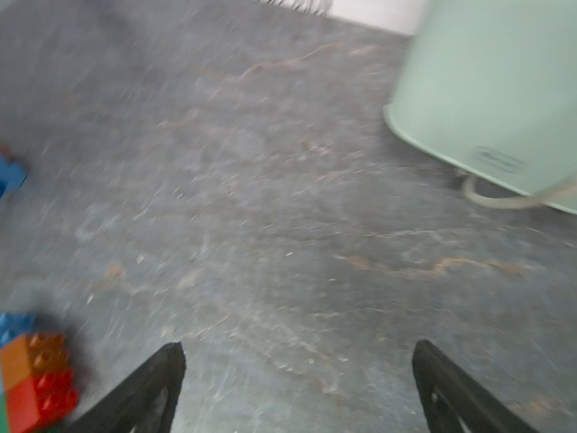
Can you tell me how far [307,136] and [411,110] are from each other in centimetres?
11.4

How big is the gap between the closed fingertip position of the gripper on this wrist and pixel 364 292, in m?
0.143

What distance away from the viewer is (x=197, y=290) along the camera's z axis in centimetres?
23.4

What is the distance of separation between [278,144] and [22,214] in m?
0.296

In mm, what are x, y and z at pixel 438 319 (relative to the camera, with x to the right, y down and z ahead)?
(132, 84, 209)

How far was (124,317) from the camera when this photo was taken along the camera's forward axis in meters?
0.230

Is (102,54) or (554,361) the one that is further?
(102,54)

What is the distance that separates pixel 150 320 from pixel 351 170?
0.801 ft

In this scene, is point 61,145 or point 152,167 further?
point 61,145

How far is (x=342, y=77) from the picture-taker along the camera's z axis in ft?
1.066

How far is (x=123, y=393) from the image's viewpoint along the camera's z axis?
70 millimetres

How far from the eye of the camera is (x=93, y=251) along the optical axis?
0.257 metres

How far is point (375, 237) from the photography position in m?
0.240

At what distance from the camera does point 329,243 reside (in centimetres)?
24.1

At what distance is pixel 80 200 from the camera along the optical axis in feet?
0.924

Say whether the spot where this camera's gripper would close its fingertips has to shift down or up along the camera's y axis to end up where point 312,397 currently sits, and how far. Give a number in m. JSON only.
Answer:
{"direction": "down", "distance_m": 0.085}

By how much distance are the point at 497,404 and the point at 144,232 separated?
288 mm

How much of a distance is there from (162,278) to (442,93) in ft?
0.996

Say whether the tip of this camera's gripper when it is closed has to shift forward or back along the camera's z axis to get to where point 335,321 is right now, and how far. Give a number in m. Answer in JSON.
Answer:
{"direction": "forward", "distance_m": 0.119}

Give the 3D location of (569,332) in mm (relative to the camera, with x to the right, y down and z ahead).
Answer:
(239, 92, 197)

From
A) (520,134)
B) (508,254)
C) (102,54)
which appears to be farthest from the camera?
(102,54)

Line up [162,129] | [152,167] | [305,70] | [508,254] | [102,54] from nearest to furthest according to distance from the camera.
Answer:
[508,254] < [152,167] < [162,129] < [305,70] < [102,54]

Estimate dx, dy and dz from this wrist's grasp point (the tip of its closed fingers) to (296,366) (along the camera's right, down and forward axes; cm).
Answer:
(0.3, 6.7, 10.9)

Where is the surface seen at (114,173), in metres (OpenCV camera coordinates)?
(-0.204, -0.047, 0.293)

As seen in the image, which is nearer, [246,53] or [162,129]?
[162,129]

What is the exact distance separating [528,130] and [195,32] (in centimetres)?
43.7

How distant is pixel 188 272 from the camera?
0.241 meters
